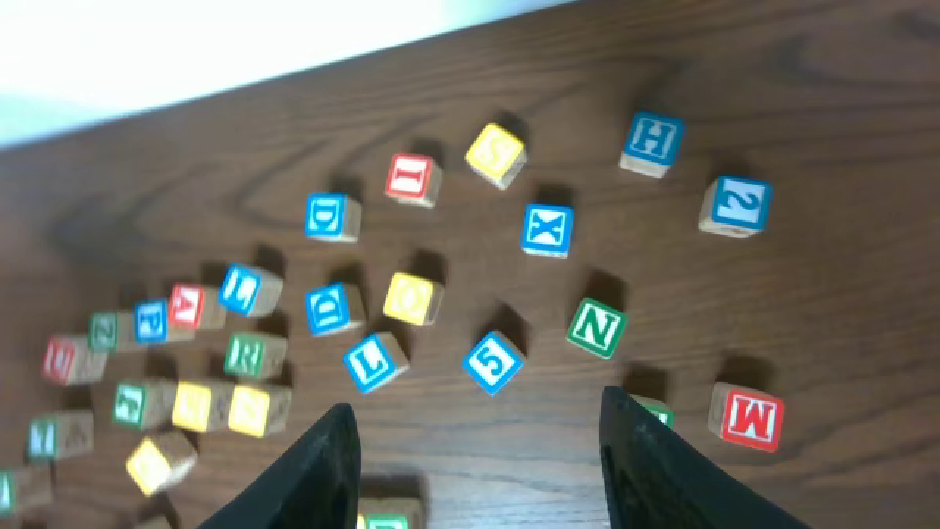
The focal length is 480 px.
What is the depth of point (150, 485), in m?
0.357
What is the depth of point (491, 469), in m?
0.331
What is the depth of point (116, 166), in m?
0.431
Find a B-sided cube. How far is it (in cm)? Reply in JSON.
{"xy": [736, 204], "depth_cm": 28.7}
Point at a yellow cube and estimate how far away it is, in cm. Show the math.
Pixel: (413, 300)
Endpoints: (388, 292), (437, 307)
Size in pixels = √((437 − 388)² + (307 − 292)²) = 51 px
Physical size ≈ 3.5 cm
Depth = focal length × physical size / size in pixels = 480 × 3.5 / 51 = 32.9 cm
